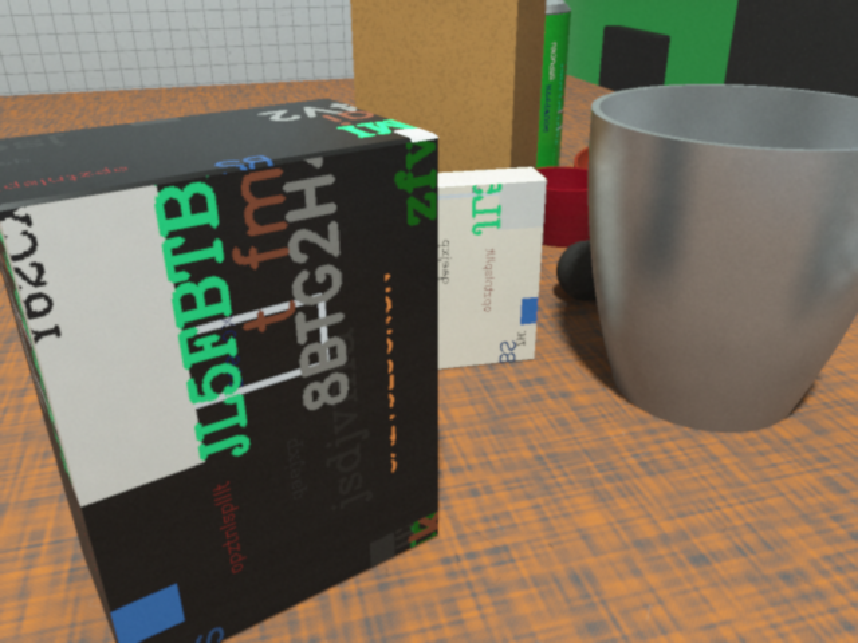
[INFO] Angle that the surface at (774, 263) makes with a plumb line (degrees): 7
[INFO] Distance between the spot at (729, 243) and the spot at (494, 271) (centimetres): 8.8
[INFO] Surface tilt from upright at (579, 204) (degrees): 7
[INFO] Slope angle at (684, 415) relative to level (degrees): 72
